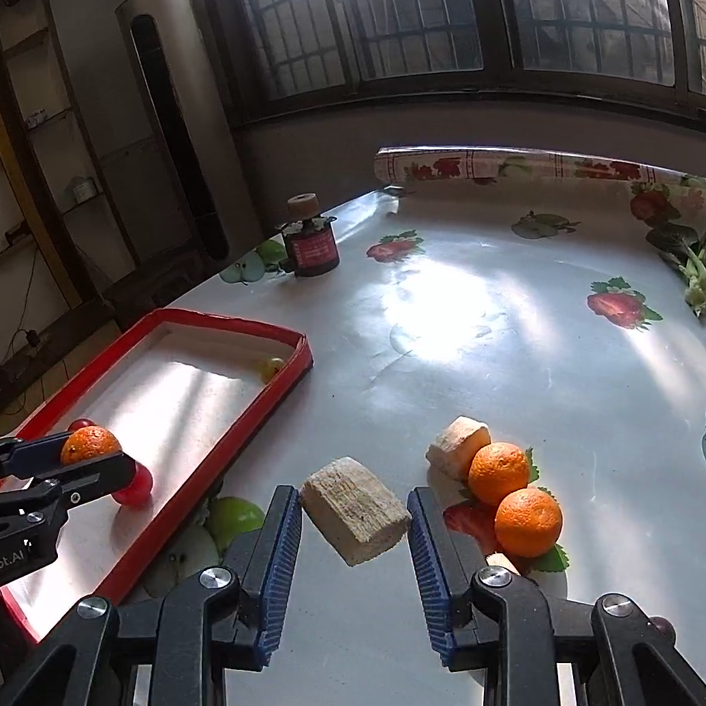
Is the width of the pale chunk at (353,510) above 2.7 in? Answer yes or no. no
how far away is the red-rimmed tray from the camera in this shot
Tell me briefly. Maybe 13.4 in.
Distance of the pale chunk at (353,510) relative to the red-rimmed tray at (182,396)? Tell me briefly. They're about 10.7 in apart.
